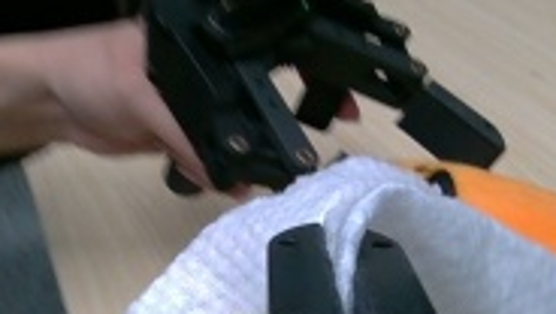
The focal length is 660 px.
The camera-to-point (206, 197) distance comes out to 39.0cm.
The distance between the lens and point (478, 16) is 54.6cm.
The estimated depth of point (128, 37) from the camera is 26.6cm.
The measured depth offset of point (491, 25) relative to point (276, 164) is 31.5cm.
